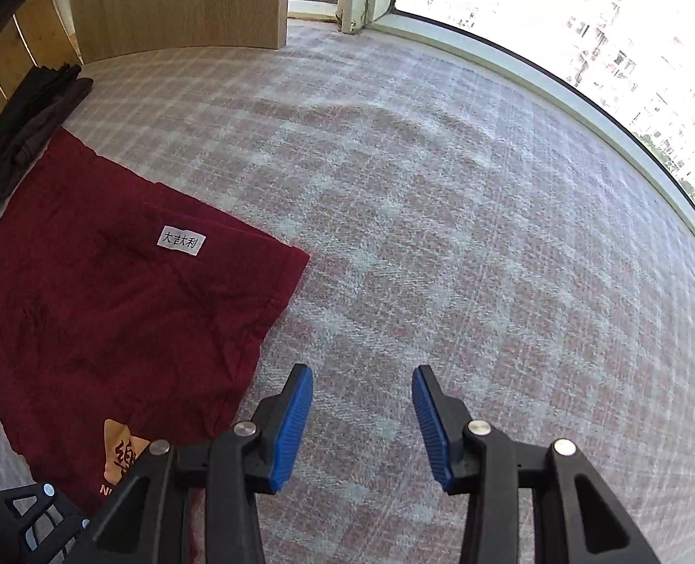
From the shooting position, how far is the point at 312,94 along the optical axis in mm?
283

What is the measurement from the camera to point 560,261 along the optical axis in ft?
0.735

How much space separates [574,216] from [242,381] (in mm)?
345

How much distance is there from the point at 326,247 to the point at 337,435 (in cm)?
13.1

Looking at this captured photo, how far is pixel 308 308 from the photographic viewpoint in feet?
0.661

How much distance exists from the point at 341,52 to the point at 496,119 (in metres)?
0.228

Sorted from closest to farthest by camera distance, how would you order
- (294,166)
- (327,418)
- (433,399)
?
(433,399) → (327,418) → (294,166)

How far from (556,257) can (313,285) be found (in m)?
0.218

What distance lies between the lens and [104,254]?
0.198m

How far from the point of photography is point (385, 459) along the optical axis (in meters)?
0.169

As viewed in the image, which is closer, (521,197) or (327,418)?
(327,418)

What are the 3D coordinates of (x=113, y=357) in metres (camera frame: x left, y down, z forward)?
(0.180, 0.055, 0.172)

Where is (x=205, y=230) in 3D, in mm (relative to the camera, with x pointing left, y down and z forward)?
(108, -40, 208)

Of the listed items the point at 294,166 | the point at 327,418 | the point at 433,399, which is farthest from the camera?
the point at 294,166

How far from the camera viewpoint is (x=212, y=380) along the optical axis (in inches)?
6.86

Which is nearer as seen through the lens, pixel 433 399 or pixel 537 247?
pixel 433 399

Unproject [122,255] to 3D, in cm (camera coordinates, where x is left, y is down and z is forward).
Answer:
(19.0, -2.5, 20.0)

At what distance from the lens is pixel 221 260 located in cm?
20.1

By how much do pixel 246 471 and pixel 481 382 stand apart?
0.173 meters

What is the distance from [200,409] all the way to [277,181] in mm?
185

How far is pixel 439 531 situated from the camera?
150 mm

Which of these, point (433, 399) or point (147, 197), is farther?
point (147, 197)

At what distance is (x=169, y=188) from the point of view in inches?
8.68
